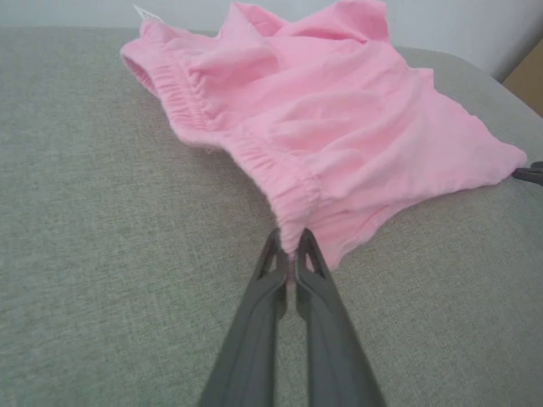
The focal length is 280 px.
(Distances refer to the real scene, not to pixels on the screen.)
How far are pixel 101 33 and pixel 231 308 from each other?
0.29 meters

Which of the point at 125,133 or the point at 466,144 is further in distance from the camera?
the point at 466,144

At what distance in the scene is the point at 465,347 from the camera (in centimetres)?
16.1

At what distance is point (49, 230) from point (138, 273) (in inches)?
1.90

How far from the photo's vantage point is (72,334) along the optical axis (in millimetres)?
124

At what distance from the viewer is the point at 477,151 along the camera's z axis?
0.821 ft

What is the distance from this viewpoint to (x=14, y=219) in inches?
5.68

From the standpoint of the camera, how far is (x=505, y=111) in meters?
0.37

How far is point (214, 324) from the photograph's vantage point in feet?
0.45

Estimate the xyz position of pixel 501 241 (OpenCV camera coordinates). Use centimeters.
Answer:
(19.1, 3.2, 21.3)

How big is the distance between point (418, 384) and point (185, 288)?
0.439ft

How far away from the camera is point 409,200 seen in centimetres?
19.8

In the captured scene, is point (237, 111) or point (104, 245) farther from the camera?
point (237, 111)

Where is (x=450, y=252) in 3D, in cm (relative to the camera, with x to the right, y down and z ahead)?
(13.0, 3.6, 19.3)

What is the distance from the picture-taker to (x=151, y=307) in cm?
13.5

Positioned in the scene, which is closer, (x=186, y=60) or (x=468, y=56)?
(x=186, y=60)

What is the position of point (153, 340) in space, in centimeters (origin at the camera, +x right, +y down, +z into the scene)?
(-5.1, 6.0, 12.9)

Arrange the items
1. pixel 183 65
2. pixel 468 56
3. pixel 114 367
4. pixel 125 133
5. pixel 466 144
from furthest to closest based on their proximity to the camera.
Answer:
pixel 468 56, pixel 466 144, pixel 125 133, pixel 183 65, pixel 114 367

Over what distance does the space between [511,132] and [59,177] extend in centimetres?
46.7

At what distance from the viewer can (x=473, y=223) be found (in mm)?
214

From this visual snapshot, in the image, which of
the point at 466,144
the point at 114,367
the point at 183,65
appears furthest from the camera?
the point at 466,144

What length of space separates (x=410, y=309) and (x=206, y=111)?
0.17 meters

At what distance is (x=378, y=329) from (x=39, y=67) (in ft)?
0.98
